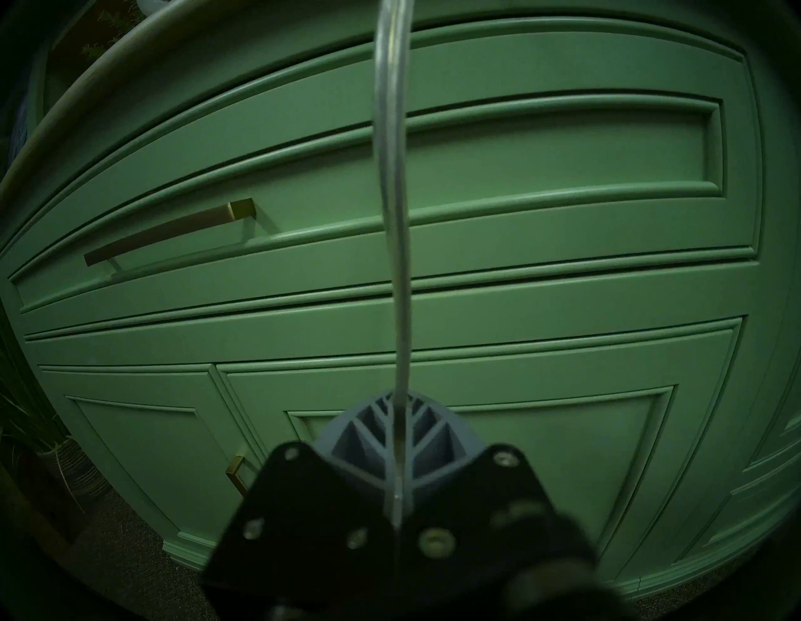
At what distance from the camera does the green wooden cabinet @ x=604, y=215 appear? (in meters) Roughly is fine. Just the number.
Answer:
0.15
